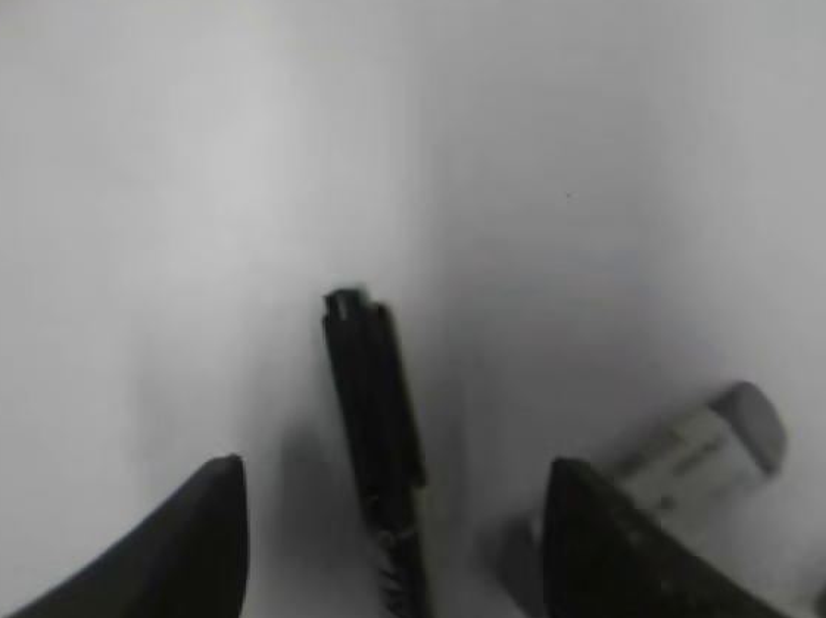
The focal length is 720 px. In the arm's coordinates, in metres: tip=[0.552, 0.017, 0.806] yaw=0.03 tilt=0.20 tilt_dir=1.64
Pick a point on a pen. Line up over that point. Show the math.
Pen: pixel (383, 476)
Going straight down, the gripper lands at: (393, 465)
Error right in the image: about -0.002 m
Error up in the image: about -0.002 m
Image right, in the arm's axes = (cos(yaw), sin(yaw)) = (cos(0.03), sin(0.03)) = (1.000, 0.030)
Image up, in the arm's axes = (-sin(yaw), cos(yaw)) = (-0.030, 1.000)
Move = error right * image right + error up * image up = -0.002 * (1.000, 0.030) + (-0.002) * (-0.030, 1.000) = (-0.002, -0.002) m
Target = tip + move = (0.552, 0.017) + (-0.002, -0.002) = (0.550, 0.015) m
Length of the move = sqrt((-0.002)^2 + (-0.002)^2) = 0.003 m
Lined up already (within 0.02 m)? 0.003 < 0.02, so yes
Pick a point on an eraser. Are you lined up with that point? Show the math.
Eraser: pixel (697, 450)
Going straight down, the gripper lands at: (393, 465)
Error right in the image: about 0.063 m
Error up in the image: about 0.003 m
Image right, in the arm's axes = (cos(yaw), sin(yaw)) = (cos(0.03), sin(0.03)) = (1.000, 0.030)
Image up, in the arm's axes = (-sin(yaw), cos(yaw)) = (-0.030, 1.000)
Move = error right * image right + error up * image up = 0.063 * (1.000, 0.030) + 0.003 * (-0.030, 1.000) = (0.063, 0.005) m
Target = tip + move = (0.552, 0.017) + (0.063, 0.005) = (0.615, 0.022) m
Length of the move = sqrt(0.063^2 + 0.005^2) = 0.063 m
Lined up (within 0.02 m)? 0.063 >= 0.02, so no
